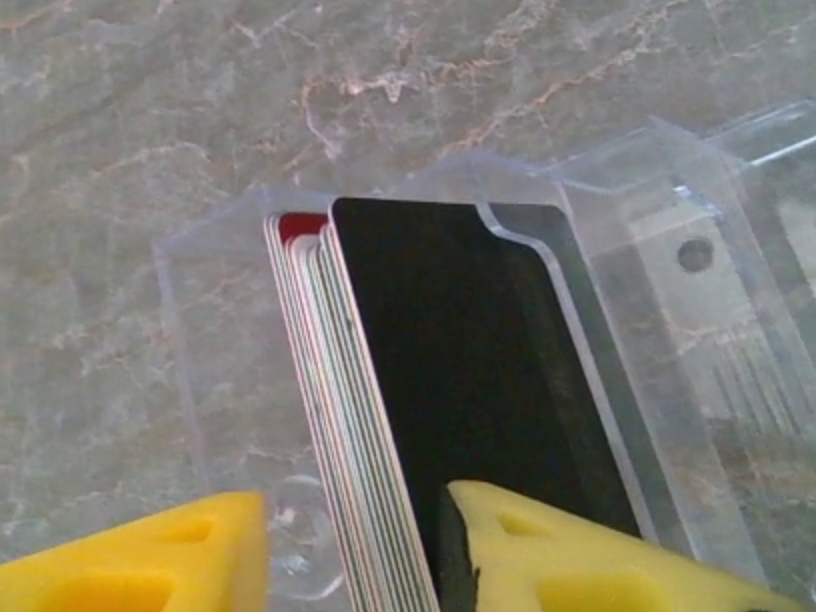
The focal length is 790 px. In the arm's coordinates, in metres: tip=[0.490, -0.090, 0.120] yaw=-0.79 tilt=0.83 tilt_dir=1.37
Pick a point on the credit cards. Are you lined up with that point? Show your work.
Credit cards: pixel (473, 357)
Where the gripper would land, going straight down: (367, 523)
Offset right in the picture ≈ 0.006 m
Offset up in the picture ≈ 0.021 m
Picture right, in the arm's axes = (cos(yaw), sin(yaw)) = (cos(-0.79), sin(-0.79)) = (0.704, -0.710)
Picture up, in the arm's axes = (-sin(yaw), cos(yaw)) = (0.710, 0.704)
Move = offset right · picture right + offset up · picture up = 0.006 · (0.704, -0.710) + 0.021 · (0.710, 0.704) = (0.019, 0.011) m
New position = tip + move = (0.490, -0.090) + (0.019, 0.011) = (0.509, -0.079) m
Distance to move = √(0.019² + 0.011²) = 0.022 m
Lined up (within 0.02 m)? 0.022 ≥ 0.02, so no
